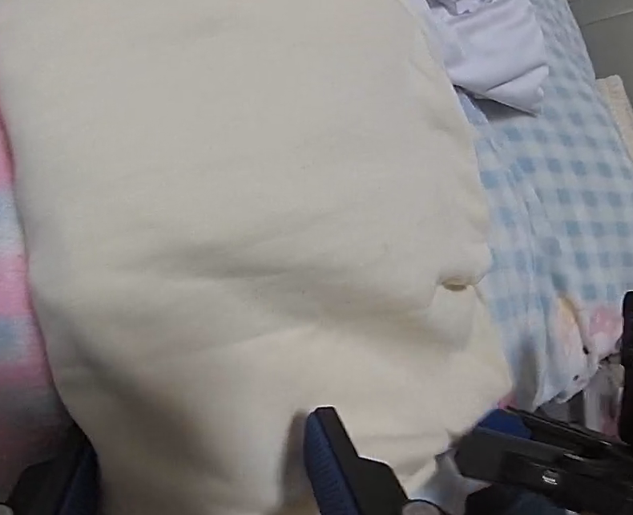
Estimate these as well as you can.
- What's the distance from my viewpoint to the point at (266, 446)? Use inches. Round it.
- Close to 4 inches.
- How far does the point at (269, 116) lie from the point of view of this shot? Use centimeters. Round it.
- Estimated at 12 centimeters.
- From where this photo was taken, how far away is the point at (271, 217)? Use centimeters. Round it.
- That's 11 centimeters.
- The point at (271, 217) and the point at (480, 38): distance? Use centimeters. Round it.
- Best guess: 33 centimeters.
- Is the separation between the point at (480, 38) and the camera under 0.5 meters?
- yes
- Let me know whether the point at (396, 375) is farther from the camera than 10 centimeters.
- yes
